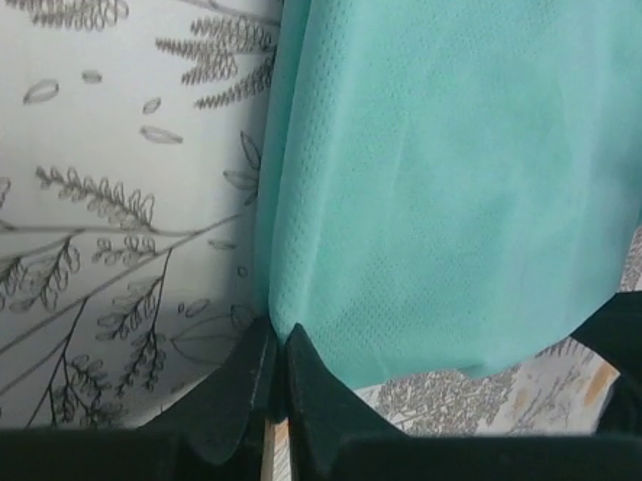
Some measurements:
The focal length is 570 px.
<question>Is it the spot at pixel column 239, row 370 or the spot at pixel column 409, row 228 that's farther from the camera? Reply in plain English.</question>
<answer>Of the spot at pixel column 239, row 370 and the spot at pixel column 409, row 228, the camera is farther from the spot at pixel column 409, row 228.</answer>
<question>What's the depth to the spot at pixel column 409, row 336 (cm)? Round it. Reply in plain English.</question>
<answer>The distance from the camera to the spot at pixel column 409, row 336 is 18 centimeters.</answer>
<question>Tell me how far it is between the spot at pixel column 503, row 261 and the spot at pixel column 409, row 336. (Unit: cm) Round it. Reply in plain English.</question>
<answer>The spot at pixel column 503, row 261 and the spot at pixel column 409, row 336 are 5 centimeters apart.</answer>
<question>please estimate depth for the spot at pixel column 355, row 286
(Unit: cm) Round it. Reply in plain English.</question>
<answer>As far as I can tell, the spot at pixel column 355, row 286 is 16 centimeters from the camera.</answer>
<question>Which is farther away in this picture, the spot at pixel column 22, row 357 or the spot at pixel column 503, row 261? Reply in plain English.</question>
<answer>Of the spot at pixel column 22, row 357 and the spot at pixel column 503, row 261, the one farther from the camera is the spot at pixel column 503, row 261.</answer>
